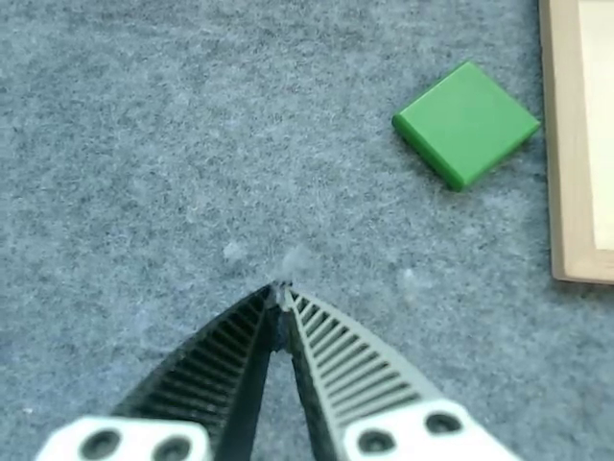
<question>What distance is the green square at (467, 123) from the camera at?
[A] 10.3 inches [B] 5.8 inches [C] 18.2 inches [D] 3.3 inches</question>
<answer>[B]</answer>
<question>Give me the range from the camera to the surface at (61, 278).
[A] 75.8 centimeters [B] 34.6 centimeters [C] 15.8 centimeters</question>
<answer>[C]</answer>
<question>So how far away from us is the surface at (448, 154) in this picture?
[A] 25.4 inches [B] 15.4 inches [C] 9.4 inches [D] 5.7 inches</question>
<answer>[D]</answer>
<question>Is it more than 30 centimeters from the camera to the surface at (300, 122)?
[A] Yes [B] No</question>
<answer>[B]</answer>
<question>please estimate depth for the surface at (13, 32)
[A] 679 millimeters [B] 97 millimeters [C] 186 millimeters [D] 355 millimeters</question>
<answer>[C]</answer>
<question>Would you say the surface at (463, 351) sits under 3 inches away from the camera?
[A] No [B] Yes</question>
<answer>[A]</answer>
